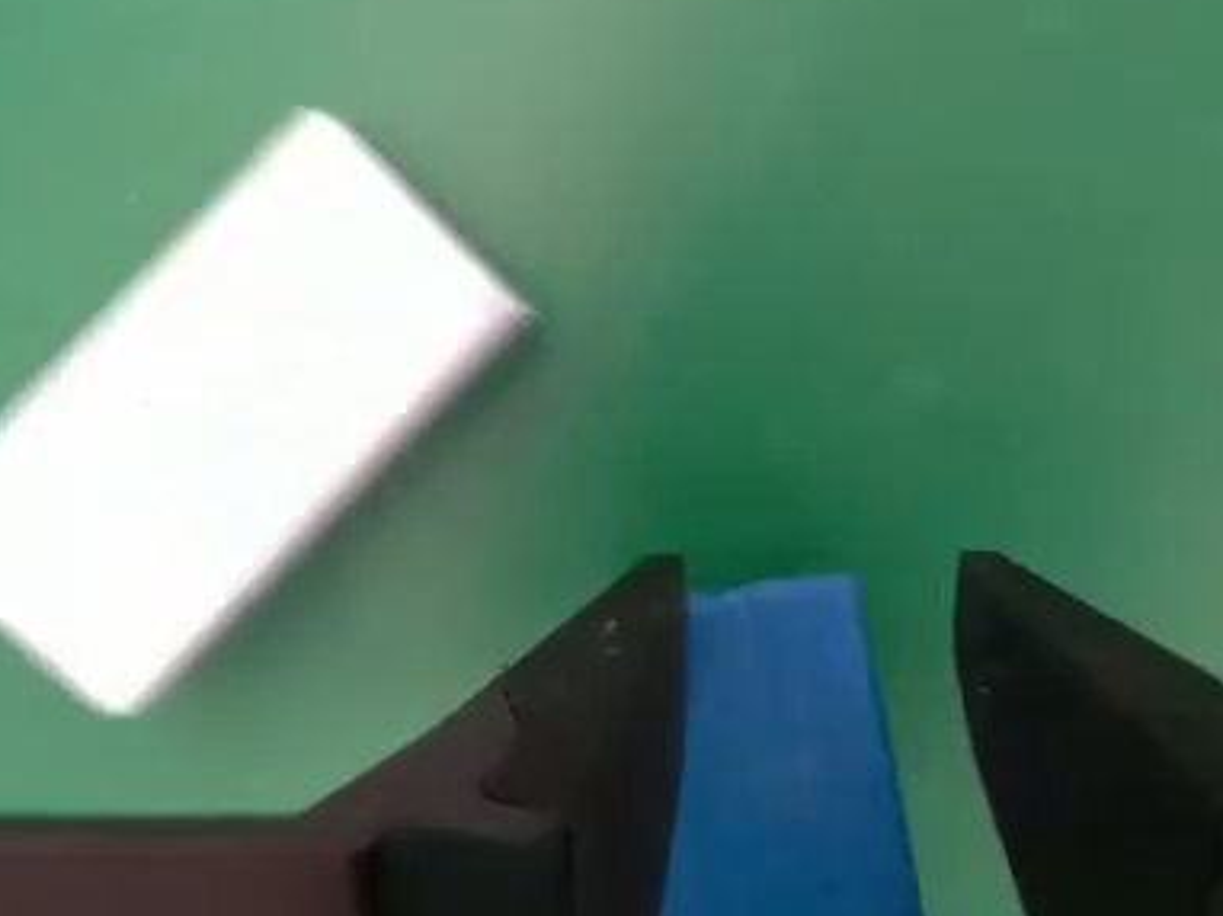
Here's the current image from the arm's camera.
Input: From the camera's view, which way should the mint bar be slid if it is meant to get closer to the blue block at <792, 773> sideways: right or left?
Output: right
Input: Reading the photo right to left like a line of Arabic text, do you come to the mint bar after or before the photo's centre?
Output: after
